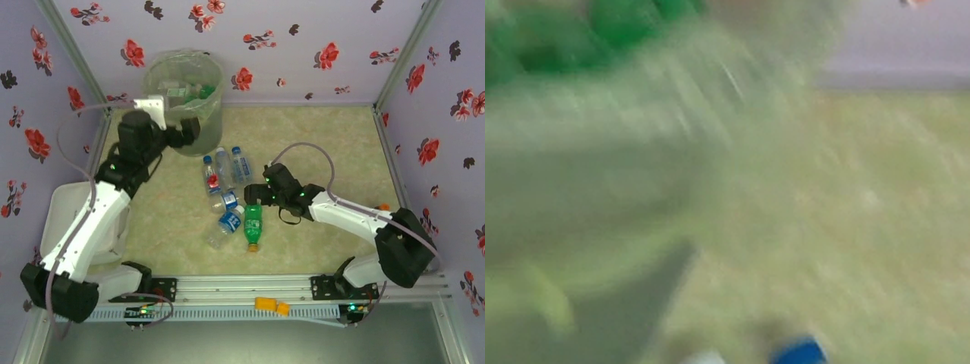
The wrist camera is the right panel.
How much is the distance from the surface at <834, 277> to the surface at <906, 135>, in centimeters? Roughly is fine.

18 centimeters.

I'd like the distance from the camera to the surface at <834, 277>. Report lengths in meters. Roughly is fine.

0.52 meters.

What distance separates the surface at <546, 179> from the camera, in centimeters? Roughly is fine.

19 centimeters.

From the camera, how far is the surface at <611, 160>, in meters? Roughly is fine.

0.19 meters.

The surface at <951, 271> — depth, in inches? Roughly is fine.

22 inches.

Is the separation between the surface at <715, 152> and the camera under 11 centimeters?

Nope.

